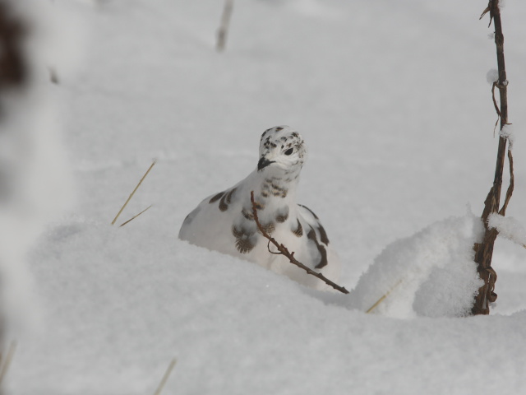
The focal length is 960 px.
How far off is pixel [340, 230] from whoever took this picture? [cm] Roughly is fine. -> Its depth is about 140 cm.
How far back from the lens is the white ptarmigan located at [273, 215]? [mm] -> About 1055 mm from the camera.
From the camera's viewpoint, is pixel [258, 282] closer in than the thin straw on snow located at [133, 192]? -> Yes.
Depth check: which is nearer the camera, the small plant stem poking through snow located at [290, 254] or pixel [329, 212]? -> Pretty sure it's the small plant stem poking through snow located at [290, 254].
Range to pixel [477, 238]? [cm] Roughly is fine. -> 93 cm from the camera.
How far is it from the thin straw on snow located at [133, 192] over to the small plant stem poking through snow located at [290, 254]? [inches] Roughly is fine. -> Roughly 8 in in a straight line.
